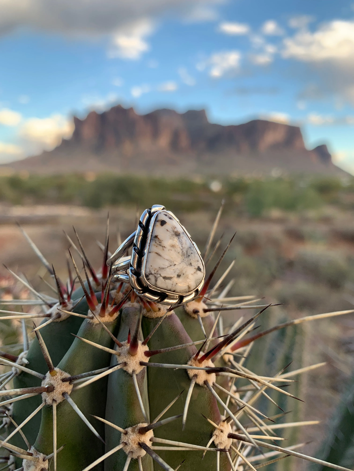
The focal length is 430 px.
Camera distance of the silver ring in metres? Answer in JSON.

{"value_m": 0.112}

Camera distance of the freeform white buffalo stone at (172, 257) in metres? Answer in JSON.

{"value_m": 0.112}

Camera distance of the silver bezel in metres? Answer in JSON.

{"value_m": 0.112}

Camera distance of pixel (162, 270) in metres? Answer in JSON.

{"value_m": 0.110}

